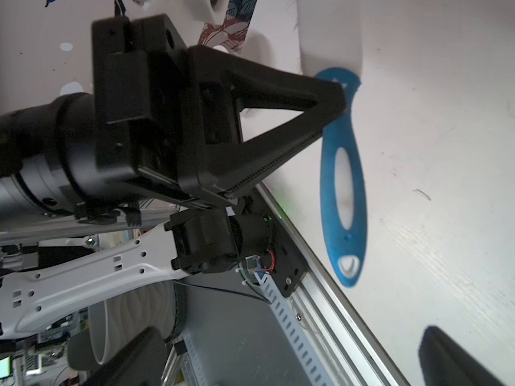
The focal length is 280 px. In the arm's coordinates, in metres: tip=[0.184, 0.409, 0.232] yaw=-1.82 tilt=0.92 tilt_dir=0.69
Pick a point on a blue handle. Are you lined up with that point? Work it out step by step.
Blue handle: pixel (346, 241)
Where the gripper would land if lowered vertically: (475, 249)
Gap right in the picture ≈ -0.012 m
Gap up in the picture ≈ 0.026 m
Picture right, in the arm's axes = (cos(yaw), sin(yaw)) = (cos(-1.82), sin(-1.82)) = (-0.247, -0.969)
Picture up, in the arm's axes = (-sin(yaw), cos(yaw)) = (0.969, -0.247)
Move = gap right * picture right + gap up * picture up = -0.012 * (-0.247, -0.969) + 0.026 * (0.969, -0.247) = (0.028, 0.005) m
Target = tip + move = (0.184, 0.409) + (0.028, 0.005) = (0.212, 0.414) m
Length of the move = sqrt(0.028^2 + 0.005^2) = 0.028 m
Lined up (within 0.02 m)? 0.028 >= 0.02, so no
